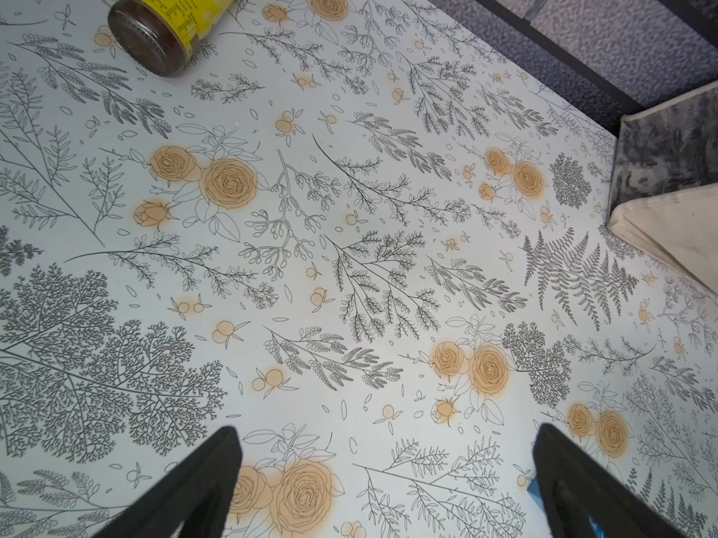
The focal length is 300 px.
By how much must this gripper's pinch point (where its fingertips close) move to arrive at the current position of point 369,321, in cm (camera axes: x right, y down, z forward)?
(0.2, -1.0, 14.9)

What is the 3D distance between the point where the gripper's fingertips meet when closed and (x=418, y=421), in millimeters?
161

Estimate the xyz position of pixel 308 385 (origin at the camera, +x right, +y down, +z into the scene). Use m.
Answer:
(-0.035, 0.080, 0.226)

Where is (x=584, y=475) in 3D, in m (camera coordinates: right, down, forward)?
(0.053, 0.045, 0.067)

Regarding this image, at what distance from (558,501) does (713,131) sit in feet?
1.369

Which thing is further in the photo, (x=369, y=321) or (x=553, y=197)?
(x=553, y=197)

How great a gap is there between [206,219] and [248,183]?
4.1cm

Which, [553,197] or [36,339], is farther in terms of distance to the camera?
[553,197]

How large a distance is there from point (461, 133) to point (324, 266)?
0.193 m

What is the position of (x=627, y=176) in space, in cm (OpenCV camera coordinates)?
(31.9, -10.3, 33.5)

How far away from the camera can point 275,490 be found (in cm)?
20.9

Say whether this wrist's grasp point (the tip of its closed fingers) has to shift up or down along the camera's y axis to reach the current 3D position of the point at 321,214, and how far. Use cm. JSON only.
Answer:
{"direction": "up", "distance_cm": 9.2}

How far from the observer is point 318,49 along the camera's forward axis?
0.282 meters

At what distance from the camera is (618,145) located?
1.148 feet

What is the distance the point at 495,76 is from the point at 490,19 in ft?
0.204

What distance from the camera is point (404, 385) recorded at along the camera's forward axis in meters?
0.241

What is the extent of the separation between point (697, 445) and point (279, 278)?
1.505 ft

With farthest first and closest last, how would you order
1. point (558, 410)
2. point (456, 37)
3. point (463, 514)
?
point (456, 37), point (558, 410), point (463, 514)

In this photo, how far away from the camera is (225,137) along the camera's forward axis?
24.7 centimetres

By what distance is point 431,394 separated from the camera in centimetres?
24.4

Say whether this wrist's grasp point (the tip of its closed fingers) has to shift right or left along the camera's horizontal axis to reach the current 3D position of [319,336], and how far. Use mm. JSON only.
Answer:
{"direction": "left", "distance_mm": 36}

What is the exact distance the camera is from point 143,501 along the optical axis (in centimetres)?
7.0

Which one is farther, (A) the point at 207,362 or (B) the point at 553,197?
(B) the point at 553,197

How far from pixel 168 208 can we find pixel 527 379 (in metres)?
0.323

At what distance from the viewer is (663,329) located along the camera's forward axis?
12.47 inches

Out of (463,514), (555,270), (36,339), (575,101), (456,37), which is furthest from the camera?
(575,101)

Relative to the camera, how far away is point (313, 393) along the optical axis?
0.225 metres
